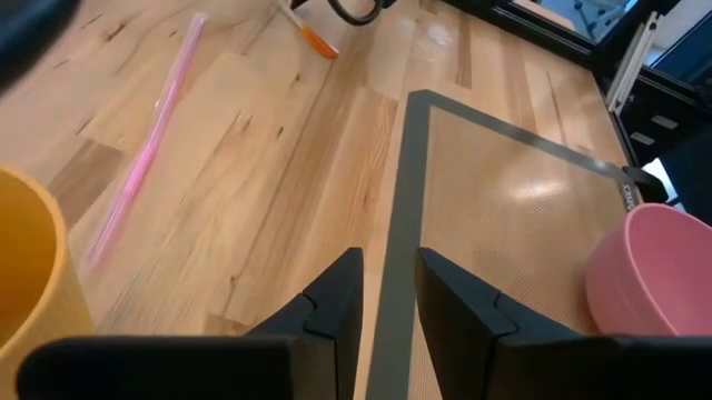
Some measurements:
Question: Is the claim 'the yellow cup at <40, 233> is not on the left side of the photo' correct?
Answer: no

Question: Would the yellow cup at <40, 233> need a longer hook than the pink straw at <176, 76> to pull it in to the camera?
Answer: no

